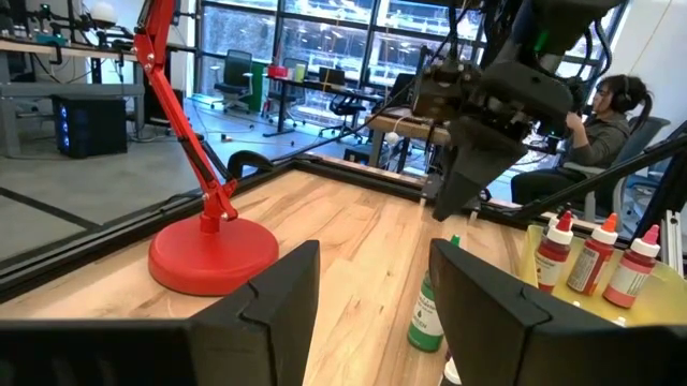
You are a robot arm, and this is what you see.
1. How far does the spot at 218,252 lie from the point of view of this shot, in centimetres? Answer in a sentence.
Seen from the camera, the spot at 218,252 lies at a depth of 39.0 centimetres.
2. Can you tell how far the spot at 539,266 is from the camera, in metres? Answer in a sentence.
The range from the camera to the spot at 539,266 is 0.481 metres.
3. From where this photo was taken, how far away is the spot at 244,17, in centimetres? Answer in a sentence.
The spot at 244,17 lies at roughly 438.3 centimetres from the camera.
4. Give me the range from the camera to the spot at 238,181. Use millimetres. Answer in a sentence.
The range from the camera to the spot at 238,181 is 646 millimetres.
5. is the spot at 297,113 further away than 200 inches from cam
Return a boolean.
False
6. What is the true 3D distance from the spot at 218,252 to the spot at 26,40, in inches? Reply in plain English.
Straight-line distance, the spot at 218,252 to the spot at 26,40: 130.3 inches.
